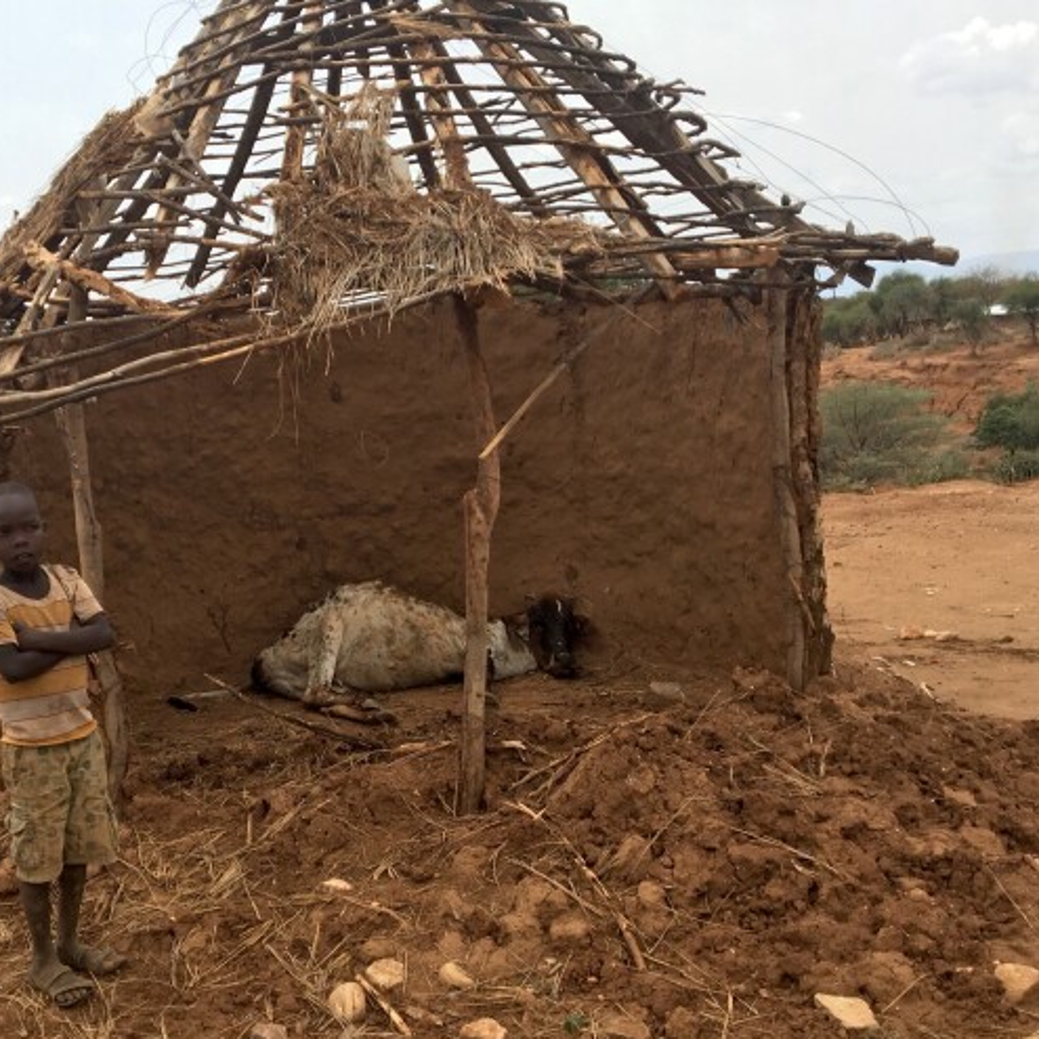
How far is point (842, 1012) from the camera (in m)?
2.87
